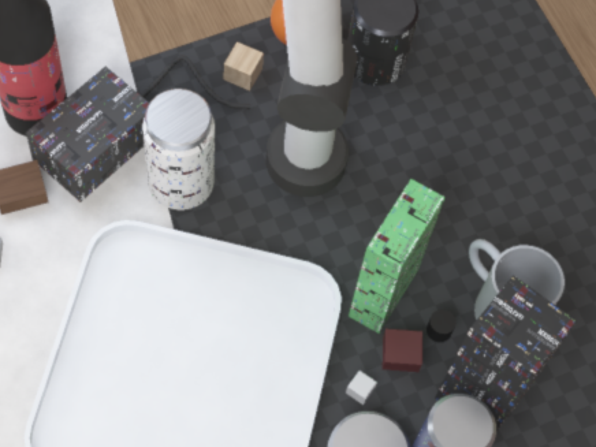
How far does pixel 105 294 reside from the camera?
1373 millimetres

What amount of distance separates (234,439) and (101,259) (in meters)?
0.252

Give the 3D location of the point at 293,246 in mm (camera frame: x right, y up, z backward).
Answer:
(-5, -26, -1419)

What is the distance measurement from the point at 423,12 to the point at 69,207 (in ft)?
1.648

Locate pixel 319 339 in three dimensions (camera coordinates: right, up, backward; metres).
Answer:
(0.023, -0.126, -1.366)

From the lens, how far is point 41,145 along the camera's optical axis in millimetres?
1381

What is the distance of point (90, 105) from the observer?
140.8cm

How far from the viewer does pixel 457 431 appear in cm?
120.9

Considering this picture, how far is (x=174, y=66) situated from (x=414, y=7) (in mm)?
296

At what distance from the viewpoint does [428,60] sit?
1.541 m

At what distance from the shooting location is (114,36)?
1526 millimetres

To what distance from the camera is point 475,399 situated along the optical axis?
122.4 cm

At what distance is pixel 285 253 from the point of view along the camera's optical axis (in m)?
1.415

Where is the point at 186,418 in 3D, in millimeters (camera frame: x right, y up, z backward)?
(-117, -205, -1317)

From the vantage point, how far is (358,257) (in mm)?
1419
